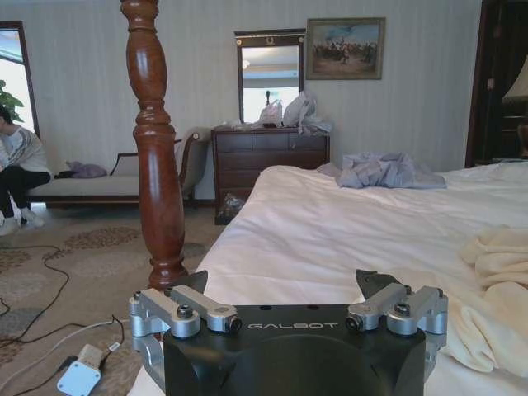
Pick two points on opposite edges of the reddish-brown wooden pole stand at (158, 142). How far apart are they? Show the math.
Actual size: about 7.8 cm
Edge pixels: (137, 145), (174, 141)
Size in pixels = sqrt((174 - 137)^2 + (145 - 141)^2) = 37 px
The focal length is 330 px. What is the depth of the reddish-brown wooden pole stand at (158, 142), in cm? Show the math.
Distance from the camera = focal length * actual size / size in pixels = 330 * 7.8 / 37 = 69.6 cm
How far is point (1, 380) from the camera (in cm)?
113.8
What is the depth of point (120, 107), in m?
3.69
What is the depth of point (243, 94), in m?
3.55
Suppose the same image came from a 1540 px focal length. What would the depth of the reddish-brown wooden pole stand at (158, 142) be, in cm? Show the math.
Distance from the camera = focal length * actual size / size in pixels = 1540 * 7.8 / 37 = 324.6 cm
